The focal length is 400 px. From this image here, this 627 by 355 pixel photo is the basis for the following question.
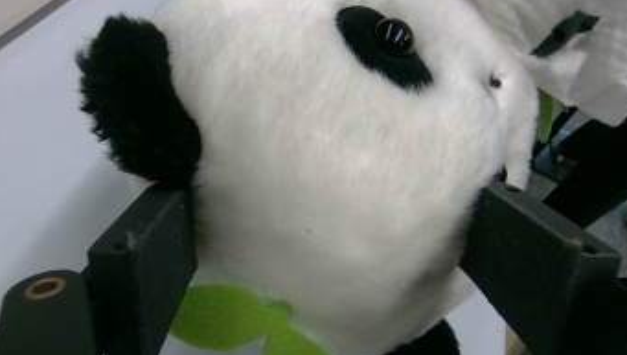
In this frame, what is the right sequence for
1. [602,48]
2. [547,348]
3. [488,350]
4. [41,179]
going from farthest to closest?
[488,350] → [41,179] → [602,48] → [547,348]

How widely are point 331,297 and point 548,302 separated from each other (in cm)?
3.9

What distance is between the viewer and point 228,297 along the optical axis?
8.6cm

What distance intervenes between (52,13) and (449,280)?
26.4 cm

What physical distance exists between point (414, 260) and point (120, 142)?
0.06 m

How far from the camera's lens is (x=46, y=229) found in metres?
0.17

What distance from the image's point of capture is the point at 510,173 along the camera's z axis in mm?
95

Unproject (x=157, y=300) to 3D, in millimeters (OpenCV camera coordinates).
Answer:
(-29, 22, 72)

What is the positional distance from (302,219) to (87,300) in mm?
39

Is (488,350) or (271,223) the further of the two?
(488,350)

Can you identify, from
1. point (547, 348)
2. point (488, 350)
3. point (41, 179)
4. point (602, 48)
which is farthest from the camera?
point (488, 350)

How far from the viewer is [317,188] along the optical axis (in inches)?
3.03

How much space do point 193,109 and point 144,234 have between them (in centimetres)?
2.7

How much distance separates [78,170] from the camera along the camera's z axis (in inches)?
7.41

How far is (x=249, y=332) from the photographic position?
0.09 metres

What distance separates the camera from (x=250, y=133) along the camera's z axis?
77mm

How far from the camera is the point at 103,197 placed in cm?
18.5

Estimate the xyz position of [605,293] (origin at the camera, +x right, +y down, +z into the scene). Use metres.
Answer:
(0.045, 0.018, 0.063)

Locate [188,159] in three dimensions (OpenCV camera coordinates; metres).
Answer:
(-0.026, -0.004, 0.082)

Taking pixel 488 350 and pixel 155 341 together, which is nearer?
pixel 155 341

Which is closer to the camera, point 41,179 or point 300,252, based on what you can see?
point 300,252

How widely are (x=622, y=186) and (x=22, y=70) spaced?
1.758 ft

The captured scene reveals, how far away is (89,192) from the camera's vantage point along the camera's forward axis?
0.605 feet
